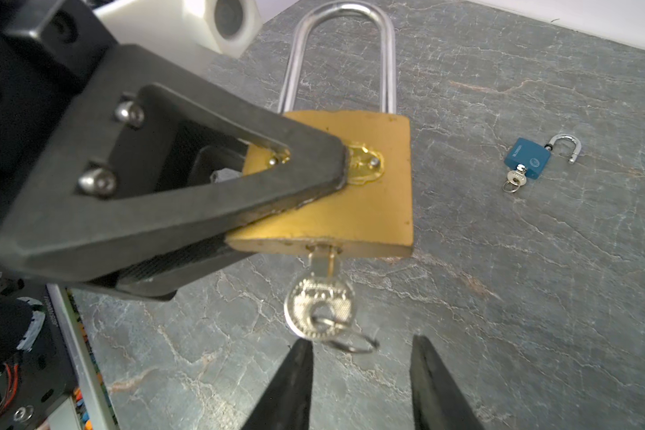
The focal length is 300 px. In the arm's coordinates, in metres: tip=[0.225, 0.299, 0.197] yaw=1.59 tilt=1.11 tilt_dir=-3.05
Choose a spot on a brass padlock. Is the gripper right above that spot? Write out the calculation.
Brass padlock: at (360, 220)
Spot straight below the gripper: (393, 392)
Gap right in the image ~ 0.006 m, after correcting for the viewing angle (in raw pixels, the point is left of the landing spot)
Gap up in the image ~ 0.029 m
Image right, in the arm's axes = (cos(yaw), sin(yaw)) = (cos(1.59), sin(1.59)) = (-0.019, 1.000)
Image up, in the arm's axes = (-sin(yaw), cos(yaw)) = (-1.000, -0.019)
Move = gap right * image right + gap up * image up = 0.006 * (-0.019, 1.000) + 0.029 * (-1.000, -0.019) = (-0.029, 0.005) m
Target = tip + move = (0.225, 0.299) + (-0.029, 0.005) = (0.196, 0.304) m
Distance to move = sqrt((-0.029)**2 + 0.005**2) = 0.029 m
Lined up (within 0.02 m)? 0.029 >= 0.02, so no
